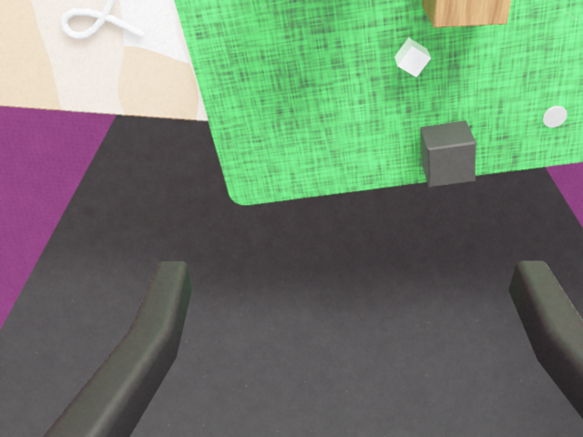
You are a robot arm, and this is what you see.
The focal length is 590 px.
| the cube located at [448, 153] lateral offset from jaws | Right by 10.5 centimeters. |
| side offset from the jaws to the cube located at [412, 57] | Right by 7.1 centimeters. |
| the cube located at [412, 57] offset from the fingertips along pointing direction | 32.4 centimeters. |
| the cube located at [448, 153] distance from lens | 46.1 centimeters. |
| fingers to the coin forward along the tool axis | 34.1 centimeters. |
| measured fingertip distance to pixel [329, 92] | 35.9 centimeters. |
